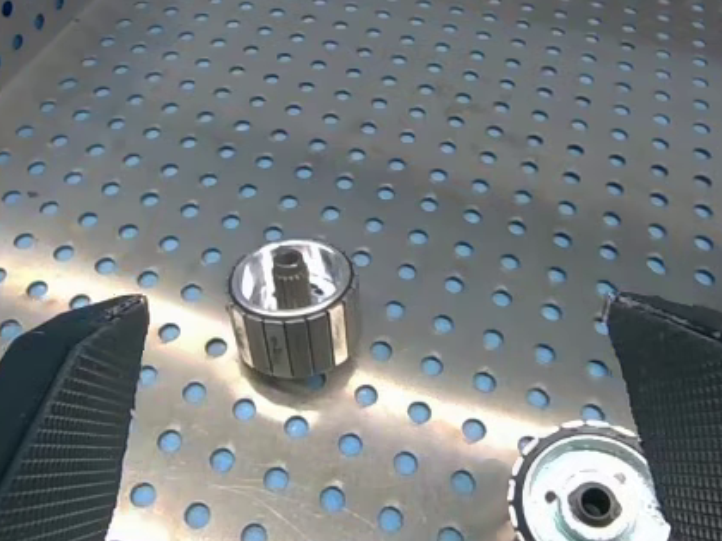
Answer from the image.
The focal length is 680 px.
(1) How far is the spot at pixel (614, 534) from me, looking through this camera?
Solution: 159 mm
(2) Give the depth of the spot at pixel (382, 282) relative to the camera.
Solution: 227 mm
(3) What's the depth to the spot at pixel (674, 109)?
Solution: 295 mm
(4) i need the depth for the spot at pixel (153, 126)
Solution: 263 mm
